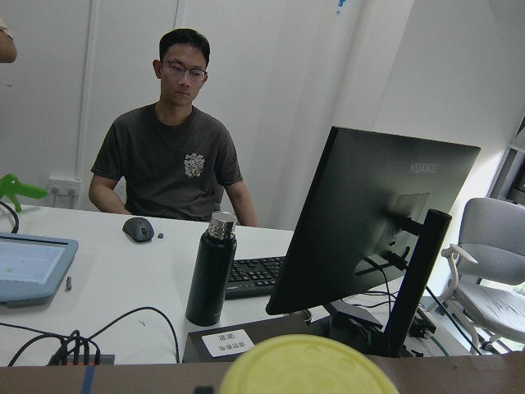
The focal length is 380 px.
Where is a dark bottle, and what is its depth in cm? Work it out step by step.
Pixel: (217, 246)
Edge pixels: (195, 265), (229, 272)
Size in pixels = √((229 − 195)² + (272 − 265)²) = 35 px
Actual size ≈ 6.5 cm
Depth = focal length × actual size ÷ size in pixels = 380 × 6.5 ÷ 35 = 70.6 cm
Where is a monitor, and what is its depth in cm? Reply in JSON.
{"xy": [378, 182], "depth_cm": 60.8}
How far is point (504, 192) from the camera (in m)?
2.221
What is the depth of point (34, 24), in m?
1.887
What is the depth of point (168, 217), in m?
1.444
